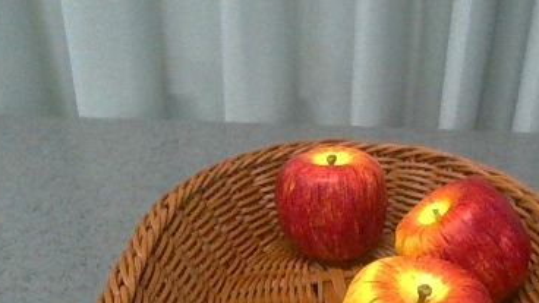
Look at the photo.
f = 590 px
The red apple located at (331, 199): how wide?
~0.067 m
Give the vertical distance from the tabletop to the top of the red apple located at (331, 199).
~0.082 m
